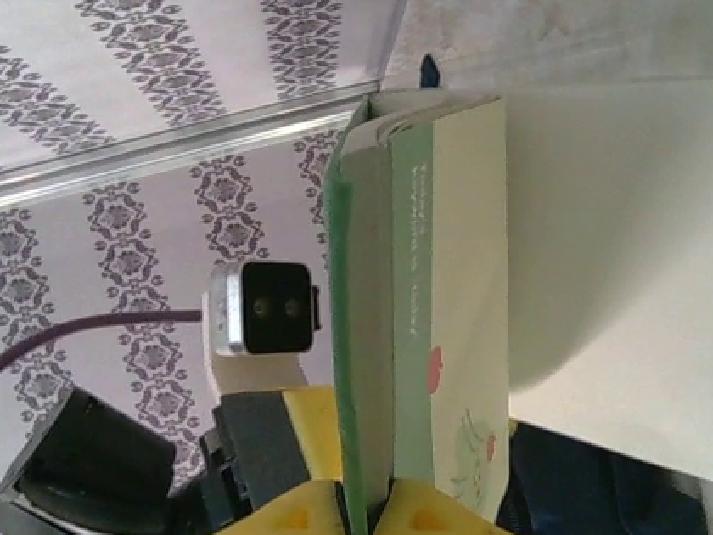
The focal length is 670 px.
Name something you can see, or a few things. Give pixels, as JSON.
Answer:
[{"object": "green booklet", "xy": [413, 299]}]

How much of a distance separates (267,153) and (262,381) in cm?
59.8

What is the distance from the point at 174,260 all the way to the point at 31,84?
0.295 metres

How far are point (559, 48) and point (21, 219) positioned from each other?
73.3cm

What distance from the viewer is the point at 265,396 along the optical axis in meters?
0.226

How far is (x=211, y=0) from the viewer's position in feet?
1.711

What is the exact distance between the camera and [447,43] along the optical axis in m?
0.431

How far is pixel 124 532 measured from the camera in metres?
0.294

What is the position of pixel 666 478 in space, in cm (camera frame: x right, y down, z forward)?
(12.3, 8.3, 26.2)

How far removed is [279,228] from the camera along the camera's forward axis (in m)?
0.844

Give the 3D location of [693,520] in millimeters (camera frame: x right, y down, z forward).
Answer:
(128, 96, 251)

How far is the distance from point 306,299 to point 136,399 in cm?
58.0

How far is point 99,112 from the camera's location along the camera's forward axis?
695 millimetres

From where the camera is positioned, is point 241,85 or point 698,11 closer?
point 698,11

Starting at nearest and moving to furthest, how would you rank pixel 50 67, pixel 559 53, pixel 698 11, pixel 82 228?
pixel 698 11, pixel 559 53, pixel 50 67, pixel 82 228

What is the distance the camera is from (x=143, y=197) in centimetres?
83.1

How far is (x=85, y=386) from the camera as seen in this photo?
0.814 m

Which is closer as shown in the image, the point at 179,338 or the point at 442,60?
the point at 442,60
